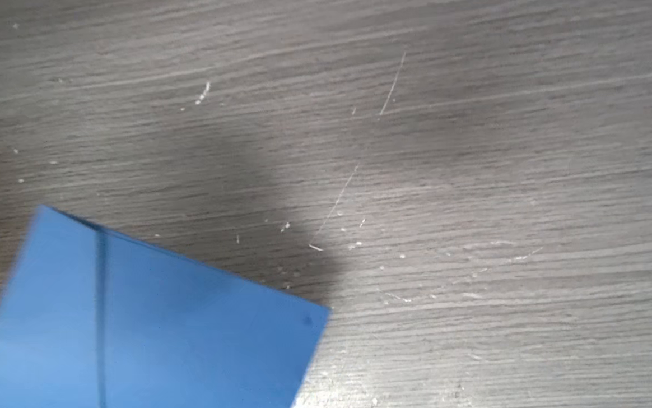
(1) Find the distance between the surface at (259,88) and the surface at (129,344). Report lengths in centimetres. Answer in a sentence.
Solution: The straight-line distance between the surface at (259,88) and the surface at (129,344) is 11.8 centimeters.
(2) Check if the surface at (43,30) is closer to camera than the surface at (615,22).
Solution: nope
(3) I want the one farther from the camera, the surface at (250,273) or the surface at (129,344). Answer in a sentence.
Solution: Depth comparison of the surface at (250,273) and the surface at (129,344): the farther is the surface at (250,273).
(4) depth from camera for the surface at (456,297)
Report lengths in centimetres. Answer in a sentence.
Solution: In camera coordinates, the surface at (456,297) has a depth of 17.4 centimeters.
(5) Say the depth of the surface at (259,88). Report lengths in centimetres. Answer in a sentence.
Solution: In this image, the depth of the surface at (259,88) is roughly 19.2 centimeters.
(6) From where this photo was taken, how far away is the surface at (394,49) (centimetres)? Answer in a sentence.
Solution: The surface at (394,49) lies at roughly 17.7 centimeters from the camera.
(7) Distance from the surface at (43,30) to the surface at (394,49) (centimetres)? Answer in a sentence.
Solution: The estimated distance from the surface at (43,30) to the surface at (394,49) is 17.7 centimeters.
